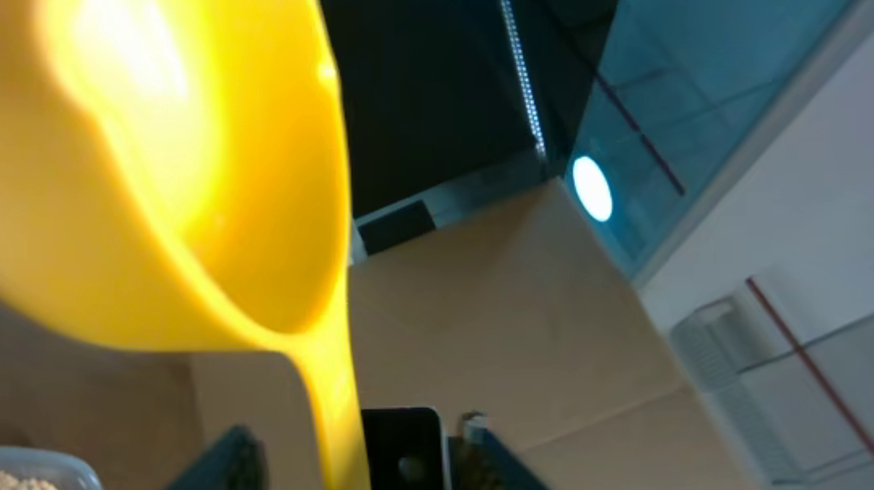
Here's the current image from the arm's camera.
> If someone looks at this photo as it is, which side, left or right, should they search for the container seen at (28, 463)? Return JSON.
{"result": "left"}
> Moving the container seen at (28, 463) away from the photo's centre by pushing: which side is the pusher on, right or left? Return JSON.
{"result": "right"}
